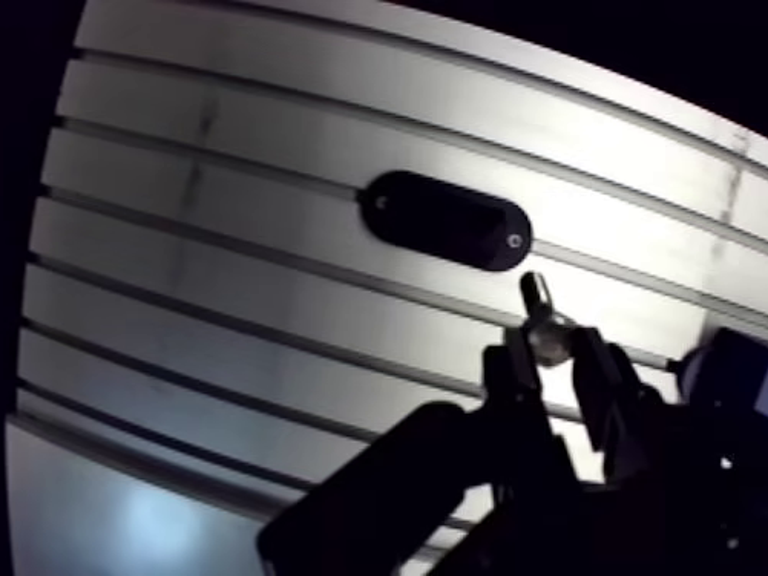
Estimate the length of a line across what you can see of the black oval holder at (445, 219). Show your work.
Physical span ≈ 4.5 cm
Edge pixels: (434, 256), (454, 183)
Span in the image = √((454 - 434)² + (256 - 183)²) = 76 px
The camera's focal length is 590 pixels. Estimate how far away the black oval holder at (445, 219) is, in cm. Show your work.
Distance = focal length · physical span / span in the image = 590 · 4.5 / 76 = 34.9 cm
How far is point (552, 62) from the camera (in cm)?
34.4
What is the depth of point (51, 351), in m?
0.357
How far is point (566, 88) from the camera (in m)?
0.350
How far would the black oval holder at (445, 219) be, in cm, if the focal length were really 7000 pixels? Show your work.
Distance = focal length · physical span / span in the image = 7000 · 4.5 / 76 = 414.5 cm
